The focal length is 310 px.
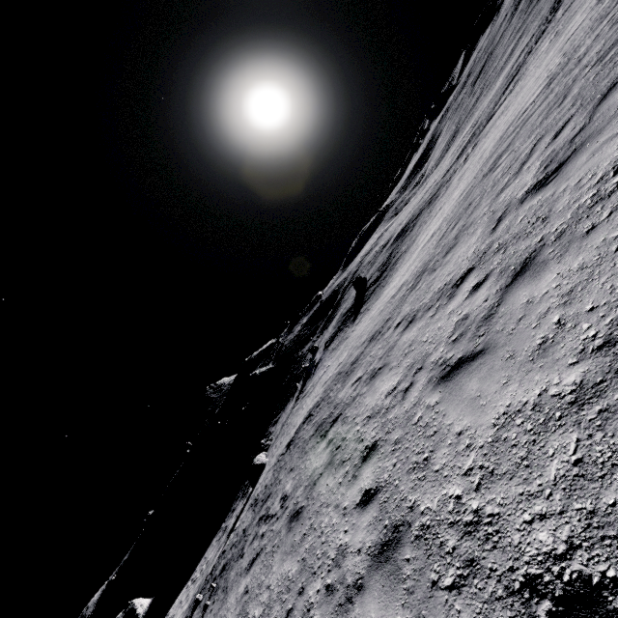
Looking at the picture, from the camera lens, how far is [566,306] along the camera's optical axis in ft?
10.7

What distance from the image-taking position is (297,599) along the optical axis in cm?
491

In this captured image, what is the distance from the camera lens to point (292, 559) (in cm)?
614

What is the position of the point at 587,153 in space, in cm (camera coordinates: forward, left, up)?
(485, -437, 245)

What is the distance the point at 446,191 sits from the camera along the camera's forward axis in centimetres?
2078

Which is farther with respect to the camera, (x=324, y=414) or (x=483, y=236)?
(x=324, y=414)

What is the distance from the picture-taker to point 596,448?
7.04ft

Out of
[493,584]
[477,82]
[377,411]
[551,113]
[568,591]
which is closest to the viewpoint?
[568,591]

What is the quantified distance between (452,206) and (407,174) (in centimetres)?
6802

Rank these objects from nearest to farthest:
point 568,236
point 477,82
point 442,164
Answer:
point 568,236, point 442,164, point 477,82

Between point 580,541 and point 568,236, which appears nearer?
point 580,541

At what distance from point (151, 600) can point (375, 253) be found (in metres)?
45.2

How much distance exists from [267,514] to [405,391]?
8188 millimetres

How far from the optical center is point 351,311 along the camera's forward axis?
92.8 ft

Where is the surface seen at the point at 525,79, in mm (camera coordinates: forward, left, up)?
(17312, -12146, 12849)

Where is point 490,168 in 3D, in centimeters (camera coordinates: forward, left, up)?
(1098, -643, 499)

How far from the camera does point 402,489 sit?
4039 mm

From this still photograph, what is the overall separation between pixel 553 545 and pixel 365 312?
20121mm

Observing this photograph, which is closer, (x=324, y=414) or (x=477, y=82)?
(x=324, y=414)

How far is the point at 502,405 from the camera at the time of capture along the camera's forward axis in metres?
3.25

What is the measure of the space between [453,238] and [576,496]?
8.84 metres

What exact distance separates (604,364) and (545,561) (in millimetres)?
1521

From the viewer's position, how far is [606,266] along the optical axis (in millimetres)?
3062
